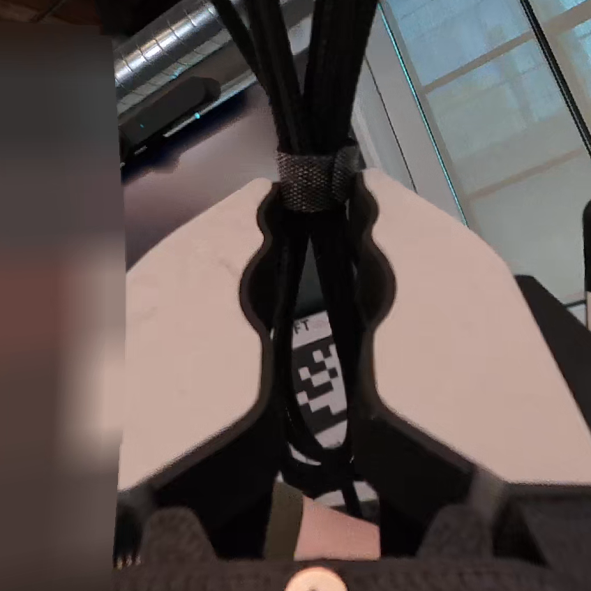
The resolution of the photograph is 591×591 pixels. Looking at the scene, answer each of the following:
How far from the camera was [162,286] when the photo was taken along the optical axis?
0.096m

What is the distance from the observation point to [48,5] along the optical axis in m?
2.952

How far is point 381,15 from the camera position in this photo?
10.017ft

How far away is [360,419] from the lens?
7.9cm

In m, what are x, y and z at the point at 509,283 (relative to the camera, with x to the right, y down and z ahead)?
(0.036, -0.003, 0.093)

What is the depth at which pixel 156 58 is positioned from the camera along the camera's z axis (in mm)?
2986

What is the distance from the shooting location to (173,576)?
0.057m

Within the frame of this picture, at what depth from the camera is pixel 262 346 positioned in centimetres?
8.4

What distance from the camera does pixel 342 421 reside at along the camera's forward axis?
104.0cm

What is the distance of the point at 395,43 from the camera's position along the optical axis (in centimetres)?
305.8
